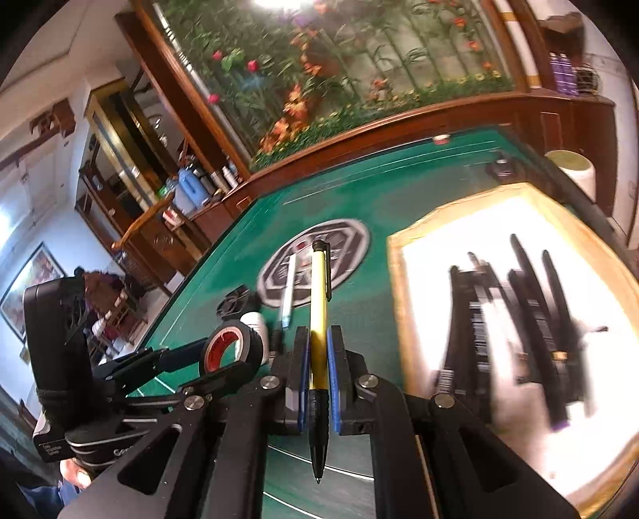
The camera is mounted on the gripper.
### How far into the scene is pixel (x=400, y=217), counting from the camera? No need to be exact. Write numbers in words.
thirty-four centimetres

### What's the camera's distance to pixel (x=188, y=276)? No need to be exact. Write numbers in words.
fifty-eight centimetres

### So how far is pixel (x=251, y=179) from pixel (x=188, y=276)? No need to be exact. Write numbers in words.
one hundred ten centimetres

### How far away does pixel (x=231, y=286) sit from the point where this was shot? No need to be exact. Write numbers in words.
forty-three centimetres

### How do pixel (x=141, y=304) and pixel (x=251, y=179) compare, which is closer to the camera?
pixel (x=251, y=179)

